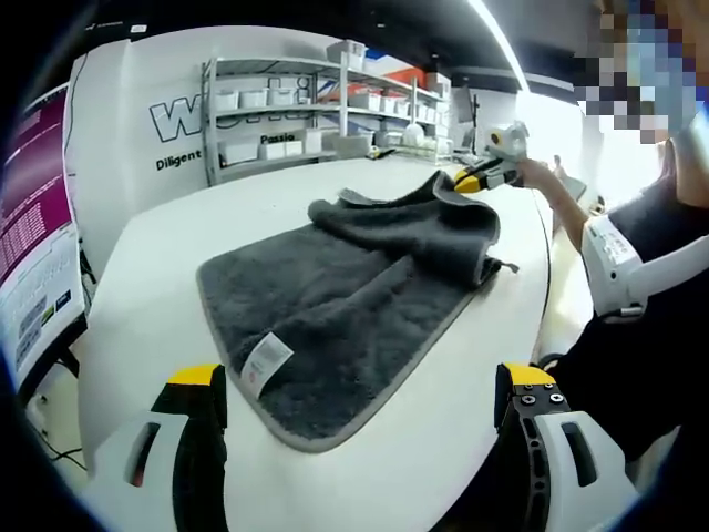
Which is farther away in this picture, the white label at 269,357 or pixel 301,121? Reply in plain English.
My answer is pixel 301,121.

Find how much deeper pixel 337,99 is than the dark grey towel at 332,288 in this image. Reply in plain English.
Roughly 2.464 meters.

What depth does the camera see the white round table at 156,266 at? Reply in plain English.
It's 0.316 meters away.

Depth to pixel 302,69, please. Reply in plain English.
Roughly 2.071 meters.

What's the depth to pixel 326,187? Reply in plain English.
Approximately 0.722 meters.

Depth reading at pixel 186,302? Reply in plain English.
Somewhere near 0.247 meters.

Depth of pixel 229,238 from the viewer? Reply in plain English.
Around 0.404 meters.

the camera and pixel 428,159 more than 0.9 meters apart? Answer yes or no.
yes

